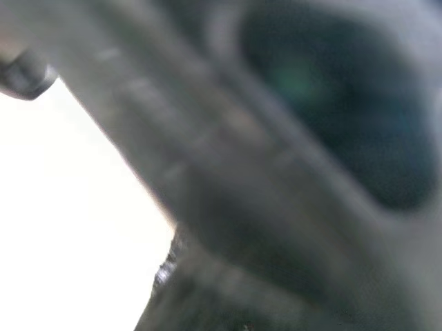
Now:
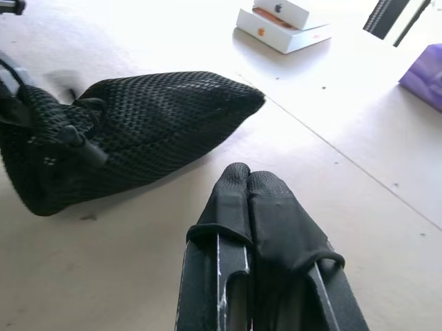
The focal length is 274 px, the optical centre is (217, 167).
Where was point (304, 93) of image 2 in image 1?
out of view
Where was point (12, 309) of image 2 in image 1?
out of view
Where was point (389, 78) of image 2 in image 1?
out of view
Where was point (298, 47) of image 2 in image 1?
out of view
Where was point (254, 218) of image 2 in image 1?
on the gripper
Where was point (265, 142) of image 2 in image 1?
out of view
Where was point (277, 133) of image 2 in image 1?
out of view
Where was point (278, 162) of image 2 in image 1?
out of view
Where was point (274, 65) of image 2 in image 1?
out of view
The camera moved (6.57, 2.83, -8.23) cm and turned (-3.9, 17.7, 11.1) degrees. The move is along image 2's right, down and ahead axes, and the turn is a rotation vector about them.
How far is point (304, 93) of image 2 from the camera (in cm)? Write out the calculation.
In image 1: out of view, so can't triangulate
Depth ~ 30.2 cm
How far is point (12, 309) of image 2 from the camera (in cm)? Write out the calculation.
In image 1: out of view, so can't triangulate
Depth ~ 12.3 cm
